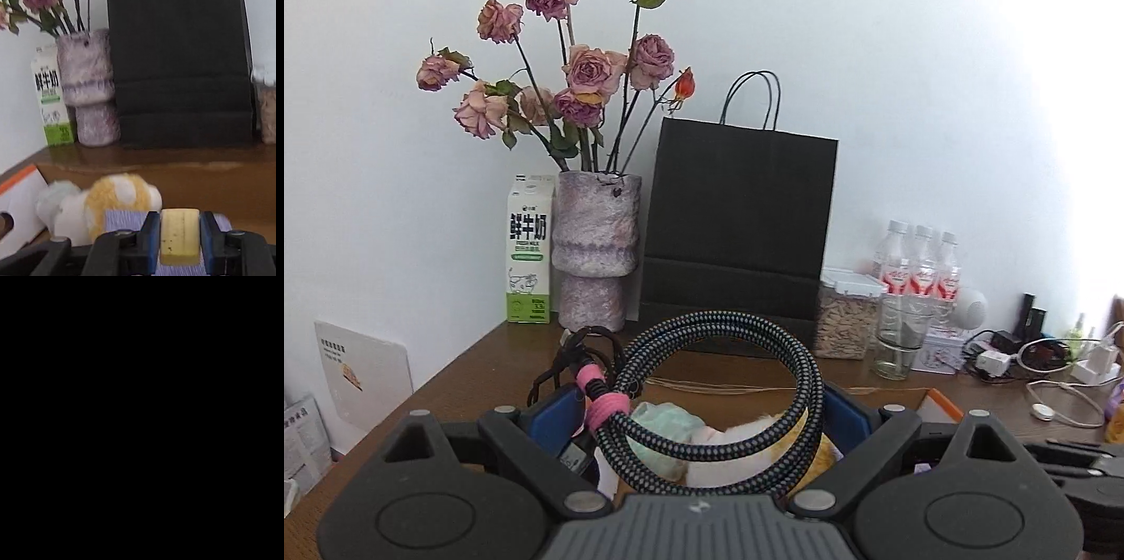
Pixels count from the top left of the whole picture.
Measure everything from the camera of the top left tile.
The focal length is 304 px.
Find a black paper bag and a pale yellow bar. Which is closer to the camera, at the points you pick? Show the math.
Black paper bag: pixel (179, 57), depth: about 50.3 cm
Pale yellow bar: pixel (179, 236), depth: about 11.7 cm
Depths: 11.7 < 50.3
Answer: pale yellow bar
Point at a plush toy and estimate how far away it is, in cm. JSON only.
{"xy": [114, 195], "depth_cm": 22.7}
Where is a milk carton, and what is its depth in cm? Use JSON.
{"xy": [51, 106], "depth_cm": 64.0}
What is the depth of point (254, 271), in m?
0.071
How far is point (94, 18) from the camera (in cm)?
63.0
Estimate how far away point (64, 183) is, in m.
0.328
